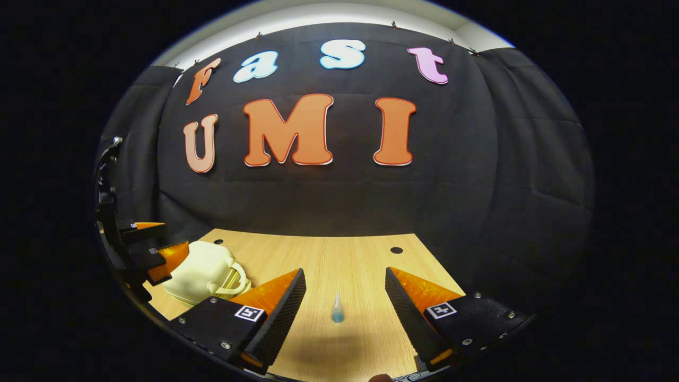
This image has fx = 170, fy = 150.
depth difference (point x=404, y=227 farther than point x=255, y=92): 24.4 cm
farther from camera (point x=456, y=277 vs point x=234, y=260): point x=456, y=277
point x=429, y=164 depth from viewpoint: 63.1 cm
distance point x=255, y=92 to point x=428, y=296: 79.9 cm
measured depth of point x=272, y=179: 64.1 cm
